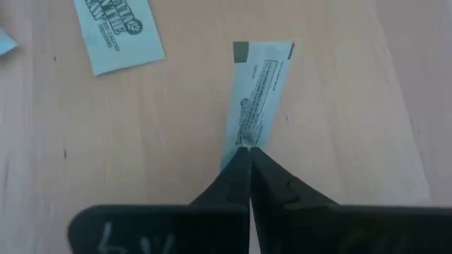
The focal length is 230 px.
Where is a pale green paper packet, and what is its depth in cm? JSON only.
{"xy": [120, 34], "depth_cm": 11.4}
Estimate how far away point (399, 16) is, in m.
0.132
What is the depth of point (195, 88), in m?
0.113
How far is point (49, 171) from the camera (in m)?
0.101
